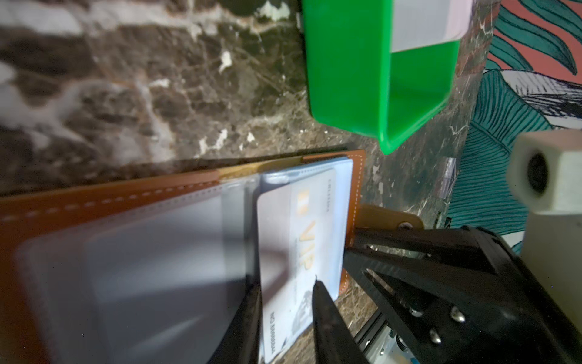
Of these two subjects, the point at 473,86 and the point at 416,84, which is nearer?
the point at 416,84

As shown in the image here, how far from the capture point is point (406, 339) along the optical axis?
0.425ft

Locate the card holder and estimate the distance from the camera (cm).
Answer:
(110,198), 5.6 cm

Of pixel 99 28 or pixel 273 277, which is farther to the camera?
pixel 273 277

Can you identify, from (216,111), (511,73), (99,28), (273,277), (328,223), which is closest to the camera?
(99,28)

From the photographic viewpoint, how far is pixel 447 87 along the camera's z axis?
0.403 feet

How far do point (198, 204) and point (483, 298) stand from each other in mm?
139

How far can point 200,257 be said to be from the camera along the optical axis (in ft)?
0.247

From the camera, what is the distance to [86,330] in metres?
0.057

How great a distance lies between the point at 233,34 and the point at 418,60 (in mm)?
117

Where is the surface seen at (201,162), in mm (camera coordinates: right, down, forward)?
(-29, -4, 72)

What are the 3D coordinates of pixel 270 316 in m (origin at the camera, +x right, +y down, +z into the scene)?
(-0.007, 0.064, 0.100)

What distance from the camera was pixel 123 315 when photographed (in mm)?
62

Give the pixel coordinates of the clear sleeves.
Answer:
(141, 252)

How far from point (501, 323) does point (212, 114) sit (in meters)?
0.157

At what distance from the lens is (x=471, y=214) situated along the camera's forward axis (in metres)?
0.533

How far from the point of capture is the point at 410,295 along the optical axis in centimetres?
13.7

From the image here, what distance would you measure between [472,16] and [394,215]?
32.5 centimetres

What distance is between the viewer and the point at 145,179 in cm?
6.1
